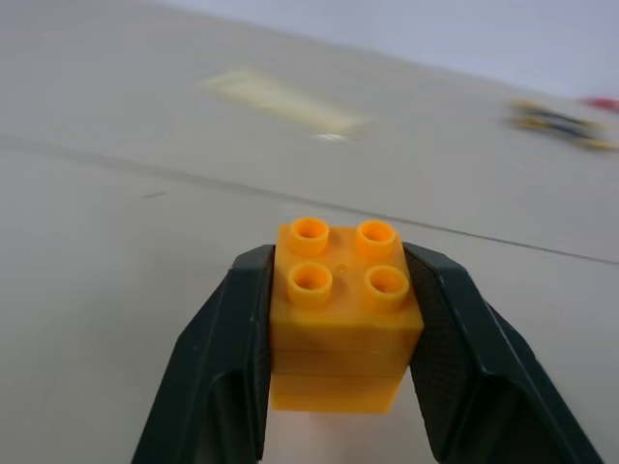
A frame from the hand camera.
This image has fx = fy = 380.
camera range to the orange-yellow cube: 7.6 cm.
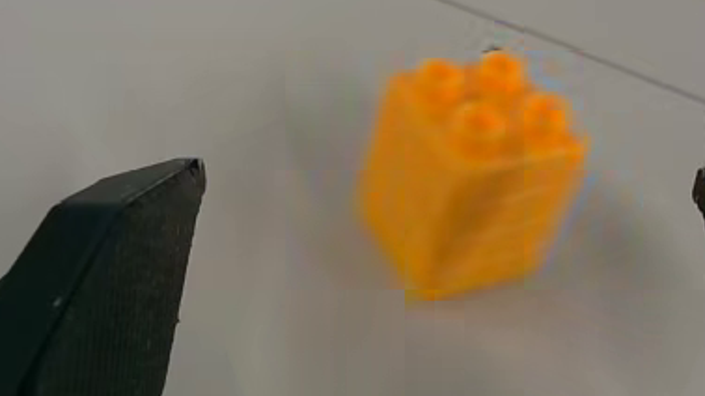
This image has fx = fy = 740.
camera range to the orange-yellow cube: 14.0 cm.
